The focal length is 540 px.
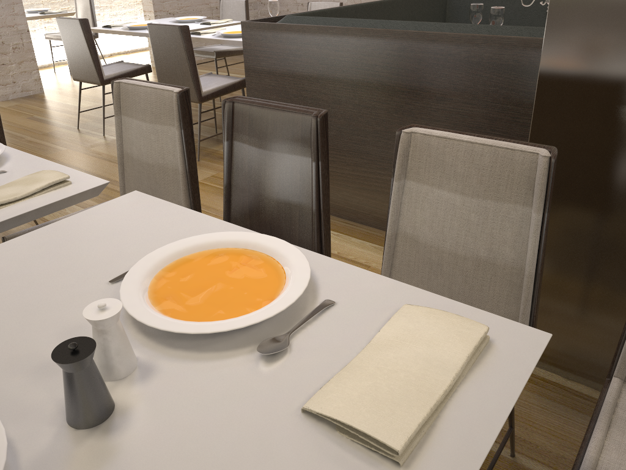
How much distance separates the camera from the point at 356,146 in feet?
8.81

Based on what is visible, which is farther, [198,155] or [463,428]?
[198,155]

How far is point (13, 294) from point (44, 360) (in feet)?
0.74

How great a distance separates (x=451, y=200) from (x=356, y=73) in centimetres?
143

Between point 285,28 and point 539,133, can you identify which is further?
point 285,28

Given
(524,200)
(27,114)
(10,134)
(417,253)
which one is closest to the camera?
(524,200)

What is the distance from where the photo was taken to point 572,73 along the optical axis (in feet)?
4.74

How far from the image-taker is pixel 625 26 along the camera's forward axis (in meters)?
1.34

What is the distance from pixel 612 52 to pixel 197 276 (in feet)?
3.84

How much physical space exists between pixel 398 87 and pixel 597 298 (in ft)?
4.07

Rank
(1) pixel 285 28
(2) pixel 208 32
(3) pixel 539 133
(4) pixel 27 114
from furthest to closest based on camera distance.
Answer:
(4) pixel 27 114 → (2) pixel 208 32 → (1) pixel 285 28 → (3) pixel 539 133

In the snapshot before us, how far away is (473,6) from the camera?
129 inches

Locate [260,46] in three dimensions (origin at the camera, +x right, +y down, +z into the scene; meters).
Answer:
(-0.27, -0.86, 2.83)

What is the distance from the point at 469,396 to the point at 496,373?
64 millimetres

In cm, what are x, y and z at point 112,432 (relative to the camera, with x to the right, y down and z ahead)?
(-25, 27, 67)

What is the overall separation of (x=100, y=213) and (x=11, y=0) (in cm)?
545

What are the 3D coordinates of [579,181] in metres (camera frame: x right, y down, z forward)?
(0.76, -0.09, 1.53)

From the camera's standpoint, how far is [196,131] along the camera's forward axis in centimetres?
448

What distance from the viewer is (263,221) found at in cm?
165

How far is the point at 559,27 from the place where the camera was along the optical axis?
143cm

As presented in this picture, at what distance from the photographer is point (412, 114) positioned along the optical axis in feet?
7.99

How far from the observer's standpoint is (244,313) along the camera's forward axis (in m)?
0.85

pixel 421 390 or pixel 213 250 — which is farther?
pixel 213 250
